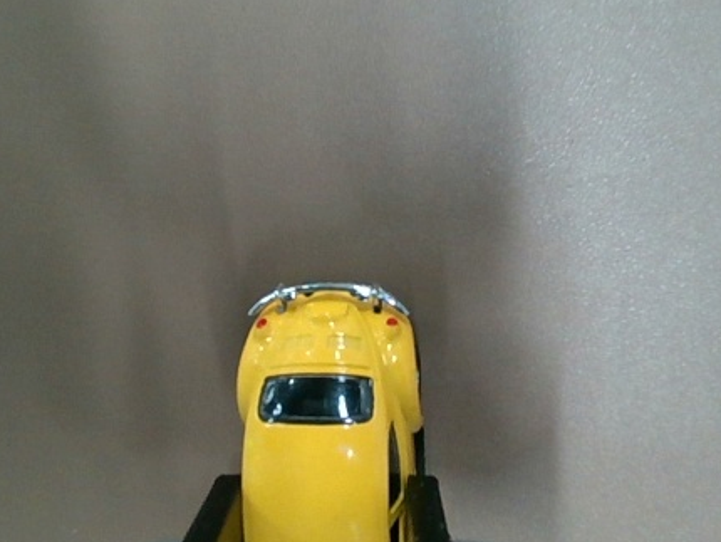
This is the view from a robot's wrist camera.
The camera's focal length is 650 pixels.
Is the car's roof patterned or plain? The car's roof is plain and glossy, with no pattern on it.
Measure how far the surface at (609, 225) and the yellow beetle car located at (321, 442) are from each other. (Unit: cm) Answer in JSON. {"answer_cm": 9}
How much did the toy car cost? I can't tell the toy car's price from the photo.
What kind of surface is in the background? It is a plain greyish surface with soft shadows across it.
